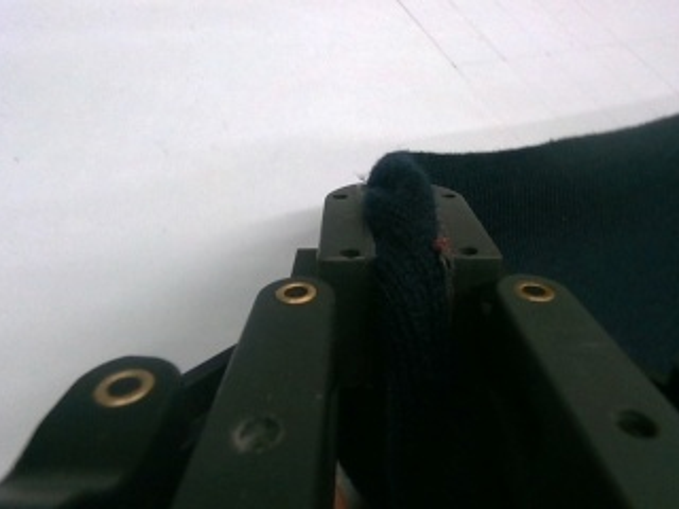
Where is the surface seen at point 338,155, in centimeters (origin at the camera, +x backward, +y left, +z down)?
(-15.6, 0.0, -3.3)

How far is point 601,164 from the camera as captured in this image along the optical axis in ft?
0.499

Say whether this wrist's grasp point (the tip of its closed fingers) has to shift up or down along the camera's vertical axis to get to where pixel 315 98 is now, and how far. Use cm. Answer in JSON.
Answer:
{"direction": "up", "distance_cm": 5.3}

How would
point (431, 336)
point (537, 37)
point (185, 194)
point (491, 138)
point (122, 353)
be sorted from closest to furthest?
point (431, 336) → point (122, 353) → point (185, 194) → point (491, 138) → point (537, 37)

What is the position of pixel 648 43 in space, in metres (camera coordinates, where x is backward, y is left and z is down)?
(-0.255, -0.179, -0.122)

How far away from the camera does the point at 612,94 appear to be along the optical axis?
21.5cm

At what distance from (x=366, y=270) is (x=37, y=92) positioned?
125 millimetres

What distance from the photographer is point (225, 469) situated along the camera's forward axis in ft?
0.156

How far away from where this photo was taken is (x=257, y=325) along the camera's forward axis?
0.229ft

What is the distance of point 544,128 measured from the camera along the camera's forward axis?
188 mm

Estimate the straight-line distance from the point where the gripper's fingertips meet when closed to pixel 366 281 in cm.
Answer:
2.5

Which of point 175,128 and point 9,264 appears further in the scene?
point 175,128

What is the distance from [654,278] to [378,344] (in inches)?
4.32

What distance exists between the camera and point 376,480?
8.6cm

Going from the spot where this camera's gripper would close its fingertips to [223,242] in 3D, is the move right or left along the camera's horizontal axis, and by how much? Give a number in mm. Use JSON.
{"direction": "left", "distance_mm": 43}

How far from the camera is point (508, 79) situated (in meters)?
0.203

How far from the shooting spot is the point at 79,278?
0.380ft

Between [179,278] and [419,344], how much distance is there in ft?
0.228

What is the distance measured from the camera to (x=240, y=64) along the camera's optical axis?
0.171 m

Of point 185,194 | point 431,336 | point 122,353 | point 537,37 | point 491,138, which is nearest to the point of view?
point 431,336

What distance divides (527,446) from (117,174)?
4.90 inches

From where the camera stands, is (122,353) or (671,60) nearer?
(122,353)

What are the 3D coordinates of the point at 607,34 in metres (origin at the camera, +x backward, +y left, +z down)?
(-0.249, -0.151, -0.124)

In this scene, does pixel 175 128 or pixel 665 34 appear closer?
pixel 175 128

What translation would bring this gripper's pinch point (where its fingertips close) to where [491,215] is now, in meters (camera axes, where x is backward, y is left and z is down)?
(-0.029, -0.035, -0.007)

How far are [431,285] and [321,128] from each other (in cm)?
9.6

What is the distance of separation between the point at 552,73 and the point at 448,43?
0.053 metres
